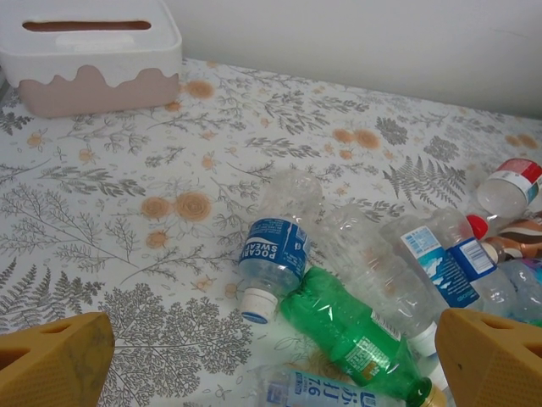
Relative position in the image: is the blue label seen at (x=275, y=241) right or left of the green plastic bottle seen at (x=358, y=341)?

left

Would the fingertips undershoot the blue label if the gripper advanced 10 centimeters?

yes

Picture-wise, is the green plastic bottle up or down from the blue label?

down

